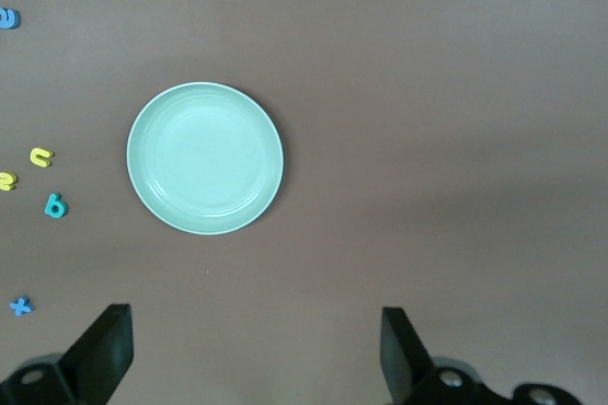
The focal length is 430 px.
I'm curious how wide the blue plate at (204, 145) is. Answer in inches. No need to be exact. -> Probably around 8 in.
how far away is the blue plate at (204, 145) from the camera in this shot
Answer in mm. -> 554 mm from the camera.
